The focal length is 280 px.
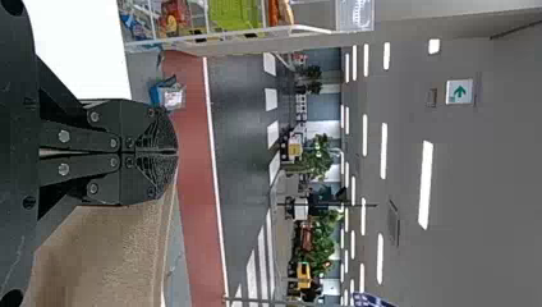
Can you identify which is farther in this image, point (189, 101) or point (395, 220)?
point (395, 220)

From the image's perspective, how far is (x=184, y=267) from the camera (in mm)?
2391

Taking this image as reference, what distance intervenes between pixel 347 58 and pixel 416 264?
9.155m

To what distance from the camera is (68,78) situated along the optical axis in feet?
1.243

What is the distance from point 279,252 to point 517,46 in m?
6.780

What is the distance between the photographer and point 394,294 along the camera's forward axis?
562.8 cm

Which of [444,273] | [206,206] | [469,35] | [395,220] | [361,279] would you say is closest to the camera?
[469,35]

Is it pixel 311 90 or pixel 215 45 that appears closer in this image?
pixel 215 45

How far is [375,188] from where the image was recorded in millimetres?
7331

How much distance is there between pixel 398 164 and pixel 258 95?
10.134 ft

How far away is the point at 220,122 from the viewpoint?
3475 millimetres

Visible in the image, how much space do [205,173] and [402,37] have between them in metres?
2.246

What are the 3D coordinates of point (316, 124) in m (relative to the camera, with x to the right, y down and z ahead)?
(2.105, -1.285, 12.919)

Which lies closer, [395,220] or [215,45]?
[215,45]

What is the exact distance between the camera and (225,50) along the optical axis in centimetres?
253.4

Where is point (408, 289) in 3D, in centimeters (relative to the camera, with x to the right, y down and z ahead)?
(238.6, 239.0, 477.0)

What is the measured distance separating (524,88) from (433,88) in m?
1.608

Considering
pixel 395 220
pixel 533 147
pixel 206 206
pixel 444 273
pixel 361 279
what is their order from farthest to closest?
1. pixel 361 279
2. pixel 395 220
3. pixel 444 273
4. pixel 206 206
5. pixel 533 147

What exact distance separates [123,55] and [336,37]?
2005 millimetres

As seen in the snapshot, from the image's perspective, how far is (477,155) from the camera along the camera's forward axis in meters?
2.700

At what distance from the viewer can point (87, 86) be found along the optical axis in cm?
41.1

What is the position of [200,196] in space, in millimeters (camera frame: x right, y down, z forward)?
(-718, 445, 2798)

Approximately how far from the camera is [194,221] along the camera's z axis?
2.646 metres
